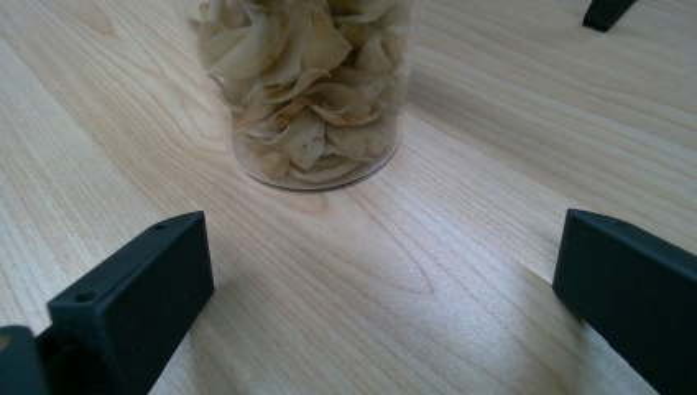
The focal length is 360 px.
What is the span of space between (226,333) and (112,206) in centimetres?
7.3

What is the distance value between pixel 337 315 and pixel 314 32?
3.45 inches

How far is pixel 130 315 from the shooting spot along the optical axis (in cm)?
6.1

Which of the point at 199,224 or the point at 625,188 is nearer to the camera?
the point at 199,224

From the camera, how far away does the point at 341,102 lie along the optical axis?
121 millimetres

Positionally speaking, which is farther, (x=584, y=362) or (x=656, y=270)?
(x=584, y=362)

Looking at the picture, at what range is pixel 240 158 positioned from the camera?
14.7 centimetres

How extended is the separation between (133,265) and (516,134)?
0.546 feet

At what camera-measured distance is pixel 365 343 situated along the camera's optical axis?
113 mm

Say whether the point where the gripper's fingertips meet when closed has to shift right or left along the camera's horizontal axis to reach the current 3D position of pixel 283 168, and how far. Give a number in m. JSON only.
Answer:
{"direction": "left", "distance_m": 0.034}

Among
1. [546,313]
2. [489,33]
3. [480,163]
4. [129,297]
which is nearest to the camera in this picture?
[129,297]

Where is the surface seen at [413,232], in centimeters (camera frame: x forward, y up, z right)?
(13.7, -1.4, 2.5)

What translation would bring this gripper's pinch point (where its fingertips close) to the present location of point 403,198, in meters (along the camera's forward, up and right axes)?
(0.034, 0.006, 0.014)

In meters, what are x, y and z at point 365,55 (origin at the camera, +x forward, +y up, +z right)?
(0.110, 0.044, 0.006)

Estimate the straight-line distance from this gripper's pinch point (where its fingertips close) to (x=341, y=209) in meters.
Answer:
0.032

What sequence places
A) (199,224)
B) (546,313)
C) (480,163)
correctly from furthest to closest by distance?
(480,163), (546,313), (199,224)

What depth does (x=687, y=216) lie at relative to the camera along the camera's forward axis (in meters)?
0.144

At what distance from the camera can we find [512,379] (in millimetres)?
107

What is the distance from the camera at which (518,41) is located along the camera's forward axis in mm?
223

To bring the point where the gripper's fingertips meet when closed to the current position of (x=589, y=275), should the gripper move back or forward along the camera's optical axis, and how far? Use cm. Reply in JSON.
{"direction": "back", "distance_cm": 2.9}

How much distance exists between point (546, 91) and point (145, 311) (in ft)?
0.683

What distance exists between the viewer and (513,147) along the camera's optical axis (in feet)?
0.544

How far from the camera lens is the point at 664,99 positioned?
189 mm

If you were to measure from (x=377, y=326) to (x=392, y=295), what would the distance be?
0.012 meters

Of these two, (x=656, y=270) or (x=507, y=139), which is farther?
(x=507, y=139)

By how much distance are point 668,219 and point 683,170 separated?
34mm

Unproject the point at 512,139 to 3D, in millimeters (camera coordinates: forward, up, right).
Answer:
(169, 28, 78)
